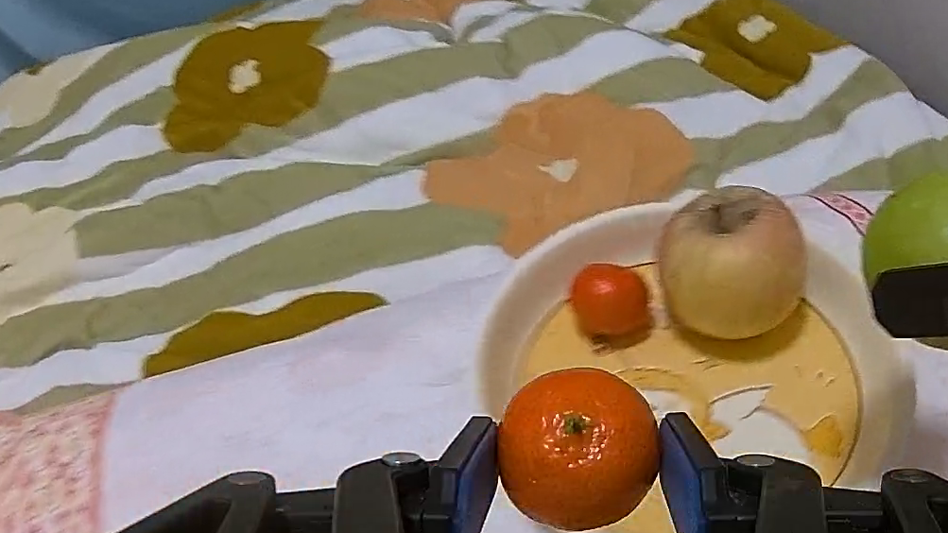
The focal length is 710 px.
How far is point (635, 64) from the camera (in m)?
0.815
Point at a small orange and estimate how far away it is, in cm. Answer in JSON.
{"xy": [580, 455], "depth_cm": 13.5}
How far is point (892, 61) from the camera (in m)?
1.046
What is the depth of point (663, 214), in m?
0.368
